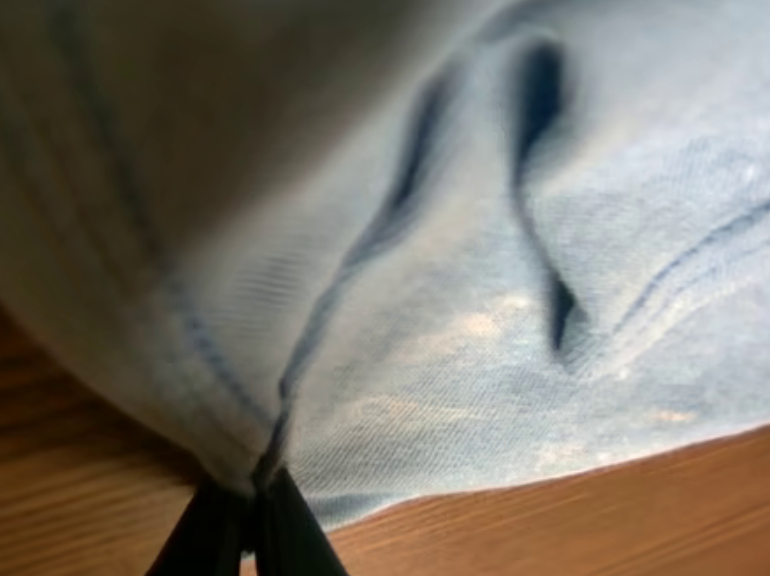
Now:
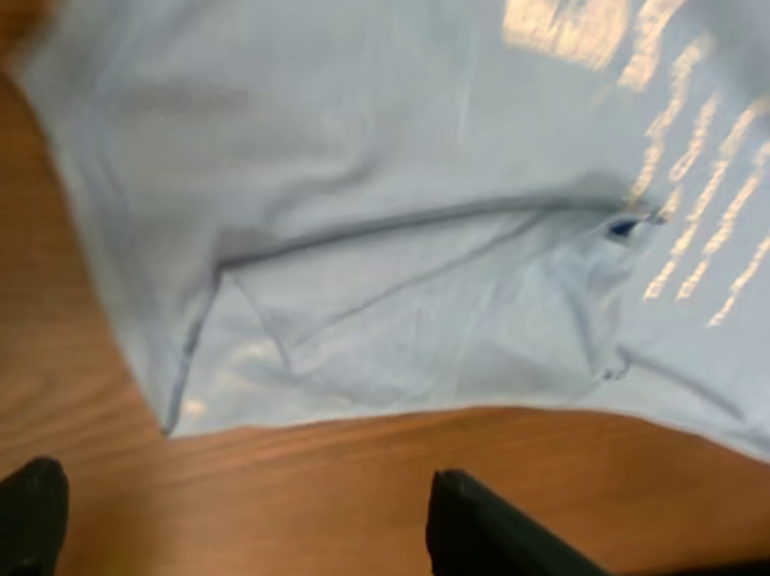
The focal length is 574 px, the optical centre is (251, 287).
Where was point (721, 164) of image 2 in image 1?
out of view
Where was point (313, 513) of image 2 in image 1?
out of view
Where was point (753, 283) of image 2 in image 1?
out of view
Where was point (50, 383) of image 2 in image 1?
out of view
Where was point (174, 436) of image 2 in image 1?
out of view
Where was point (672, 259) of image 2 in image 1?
out of view
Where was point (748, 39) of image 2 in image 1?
out of view
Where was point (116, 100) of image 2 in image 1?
out of view
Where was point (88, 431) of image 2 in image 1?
out of view
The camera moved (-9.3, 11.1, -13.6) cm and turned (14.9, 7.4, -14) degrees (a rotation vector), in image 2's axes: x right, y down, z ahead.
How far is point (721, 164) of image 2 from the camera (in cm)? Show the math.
Match in image 1: out of view, so can't triangulate
Depth by eye ≈ 25.4 cm
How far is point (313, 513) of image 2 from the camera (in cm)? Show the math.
Match in image 1: out of view, so can't triangulate
Depth by eye ≈ 31.0 cm
